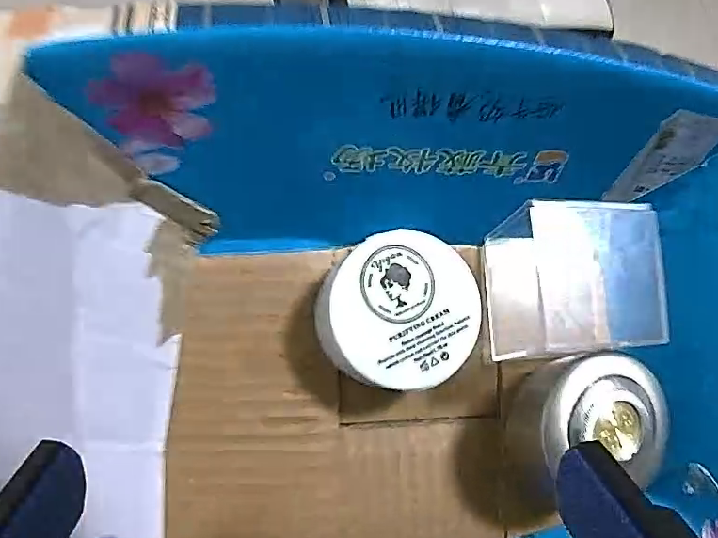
> Is the white cream jar @ (x=400, y=309) narrow enough for the jaws at an opening of 4 inches?
1) Yes
2) No
1
> To get the white cream jar @ (x=400, y=309) onto the blue cardboard box @ (x=409, y=163), is the required image direction down or up?
1) down
2) up
2
